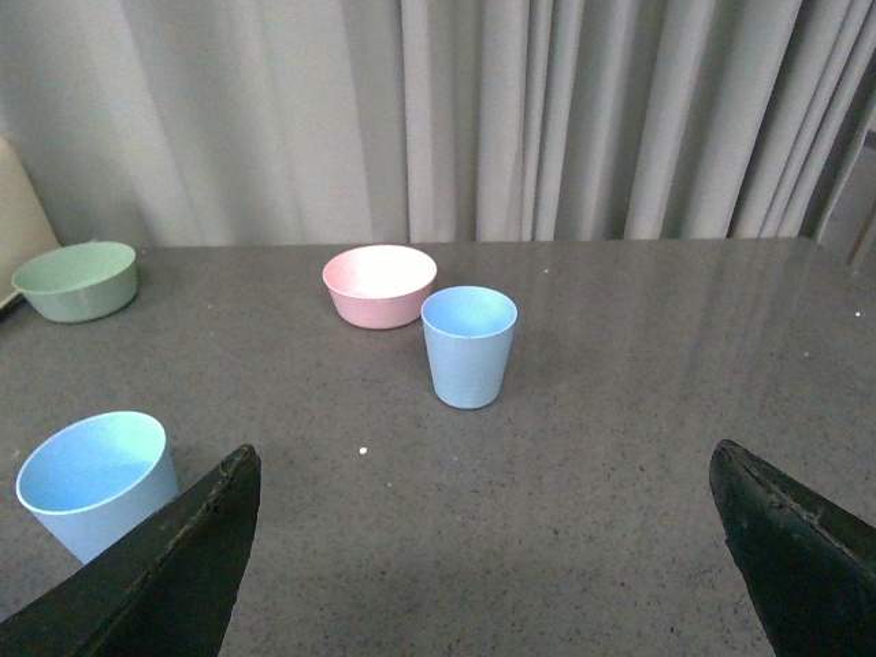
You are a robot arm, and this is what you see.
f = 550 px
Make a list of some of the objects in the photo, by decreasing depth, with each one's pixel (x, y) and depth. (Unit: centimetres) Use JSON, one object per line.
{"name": "gray curtain", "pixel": [136, 122], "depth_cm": 63.1}
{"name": "green bowl", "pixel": [88, 281], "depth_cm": 62.7}
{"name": "pink bowl", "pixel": [375, 286], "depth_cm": 61.9}
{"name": "light blue cup", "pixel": [468, 330], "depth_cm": 47.3}
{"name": "light blue cup", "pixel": [97, 478], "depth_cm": 33.9}

